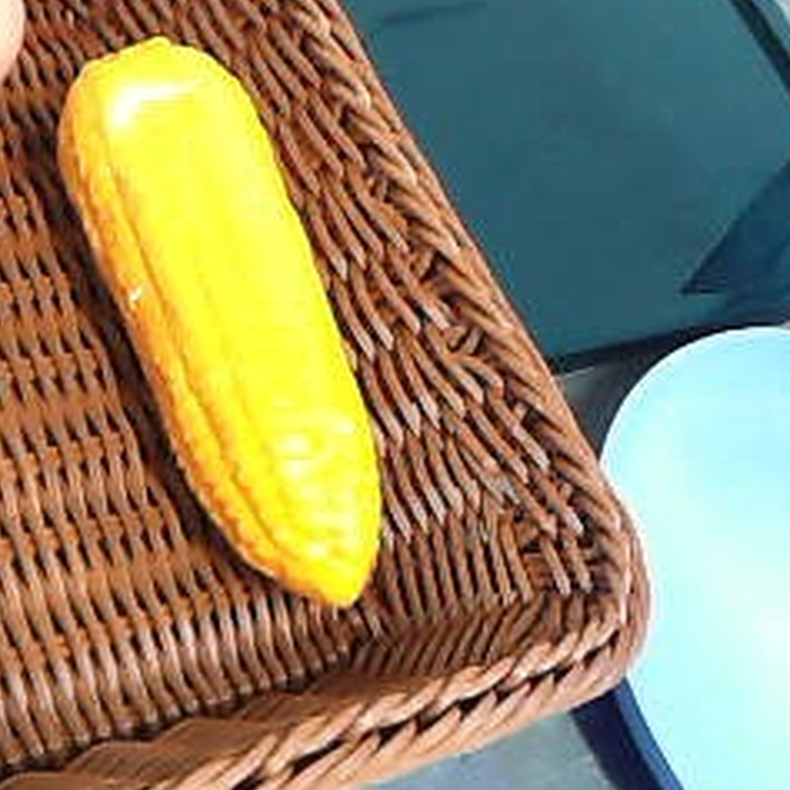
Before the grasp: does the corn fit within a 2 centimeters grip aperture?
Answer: No.
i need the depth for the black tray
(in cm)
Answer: By my estimate, the black tray is 50.0 centimeters from the camera.
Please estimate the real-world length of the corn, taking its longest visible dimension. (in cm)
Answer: From one end to the other, the corn is roughly 13.3 centimeters.
